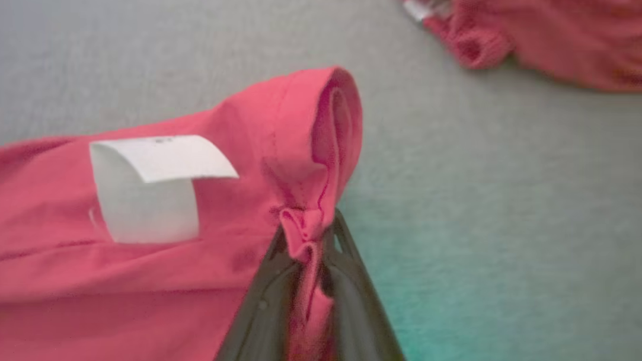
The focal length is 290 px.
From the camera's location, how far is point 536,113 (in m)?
0.162

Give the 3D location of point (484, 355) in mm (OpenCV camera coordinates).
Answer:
(61, 66, 108)

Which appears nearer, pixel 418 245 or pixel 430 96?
pixel 418 245

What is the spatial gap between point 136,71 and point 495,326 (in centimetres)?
22.1

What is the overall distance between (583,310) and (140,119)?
0.724 feet

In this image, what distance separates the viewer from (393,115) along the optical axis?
156 millimetres

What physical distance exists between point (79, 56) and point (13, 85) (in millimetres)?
41

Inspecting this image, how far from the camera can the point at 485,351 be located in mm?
108

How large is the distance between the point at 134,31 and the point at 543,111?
253 millimetres

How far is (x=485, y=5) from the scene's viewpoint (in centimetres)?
15.3

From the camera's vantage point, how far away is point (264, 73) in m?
0.169

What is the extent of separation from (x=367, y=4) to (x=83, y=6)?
0.688 ft

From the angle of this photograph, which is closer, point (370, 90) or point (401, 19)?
point (370, 90)

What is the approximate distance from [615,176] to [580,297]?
70 mm

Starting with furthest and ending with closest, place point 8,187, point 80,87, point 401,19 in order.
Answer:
point 401,19, point 80,87, point 8,187

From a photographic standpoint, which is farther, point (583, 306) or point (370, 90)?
point (370, 90)

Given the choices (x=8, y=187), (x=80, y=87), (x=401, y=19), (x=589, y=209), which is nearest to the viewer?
(x=8, y=187)

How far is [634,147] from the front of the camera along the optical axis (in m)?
0.156

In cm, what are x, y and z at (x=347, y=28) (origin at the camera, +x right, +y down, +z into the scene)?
(1.7, -9.9, 19.3)

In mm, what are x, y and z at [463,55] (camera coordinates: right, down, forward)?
(80, -70, 169)

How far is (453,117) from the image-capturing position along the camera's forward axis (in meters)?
0.158

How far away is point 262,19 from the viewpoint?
196mm

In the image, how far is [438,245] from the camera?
12.5 cm
